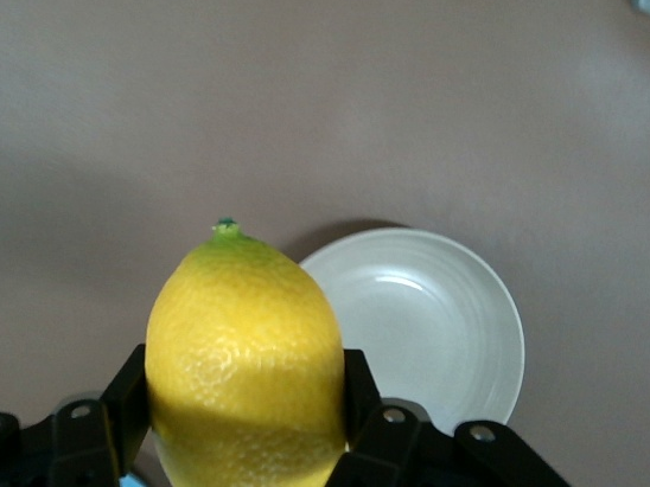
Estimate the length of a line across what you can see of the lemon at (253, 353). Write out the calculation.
Actual size: about 5.9 cm
Edge pixels: (146, 353), (342, 353)
Apparent size = 342 - 146 = 196 px
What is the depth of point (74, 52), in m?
0.296
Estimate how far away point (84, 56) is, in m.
0.297
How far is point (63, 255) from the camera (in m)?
0.310
